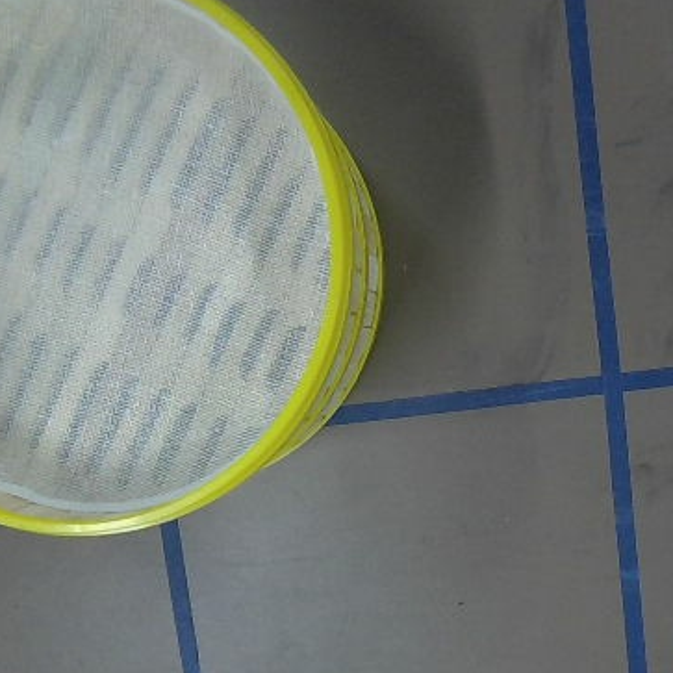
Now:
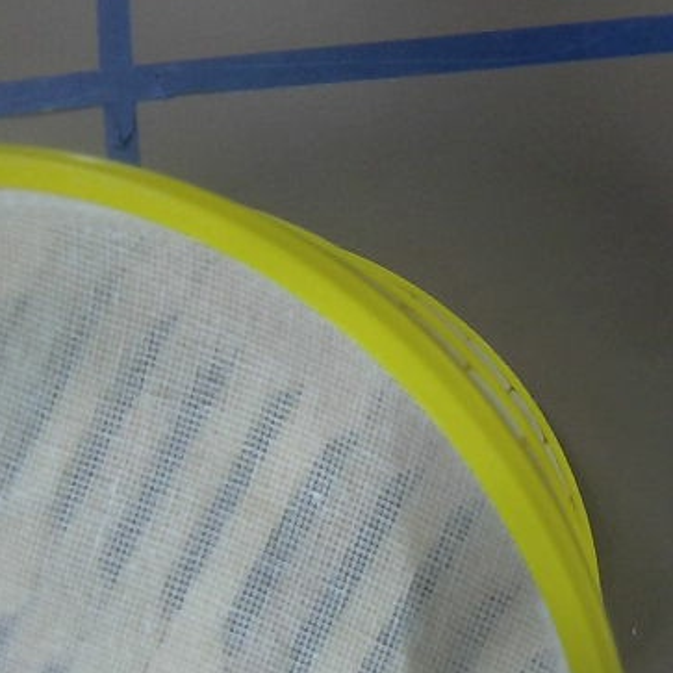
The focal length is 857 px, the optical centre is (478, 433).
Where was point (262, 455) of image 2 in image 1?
[183, 109]
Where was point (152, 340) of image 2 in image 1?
[129, 56]
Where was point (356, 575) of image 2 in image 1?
[232, 164]
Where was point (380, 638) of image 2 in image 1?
[246, 195]
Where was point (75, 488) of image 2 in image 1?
[94, 133]
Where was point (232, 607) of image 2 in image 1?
[175, 184]
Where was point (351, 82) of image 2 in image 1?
out of view
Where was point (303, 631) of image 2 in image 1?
[209, 194]
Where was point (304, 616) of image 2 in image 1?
[210, 187]
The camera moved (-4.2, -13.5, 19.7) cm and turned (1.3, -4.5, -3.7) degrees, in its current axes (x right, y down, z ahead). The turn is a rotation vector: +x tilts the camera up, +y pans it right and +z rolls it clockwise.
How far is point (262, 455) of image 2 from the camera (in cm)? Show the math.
Match in image 1: (183, 109)
Lens distortion: small
Corrected for the turn = (183, 109) rotated by (-1.3, 4.5, 3.7) degrees = (279, 122)
Parallax in y = 122 - 455 = -333 px
Pixels from centre = 122 - 433 = -311 px
Depth = (focal length × move down - pixels from centre × move ahead) / parallax = (857 × (-13.5) - (-311) × 19.7) / (-333) = (-11569.5 - (-6126.7)) / (-333) = -5442.8 / (-333) = 16.3 cm
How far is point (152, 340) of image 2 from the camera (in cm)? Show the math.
Match in image 1: (129, 56)
Lens distortion: small
Corrected for the turn = (129, 56) rotated by (-1.3, 4.5, 3.7) degrees = (231, 70)
Parallax in y = 70 - 340 = -270 px
Pixels from centre = 70 - 433 = -363 px
Depth = (focal length × move down - pixels from centre × move ahead) / parallax = (857 × (-13.5) - (-363) × 19.7) / (-270) = (-11569.5 - (-7151.1)) / (-270) = -4418.4 / (-270) = 16.4 cm
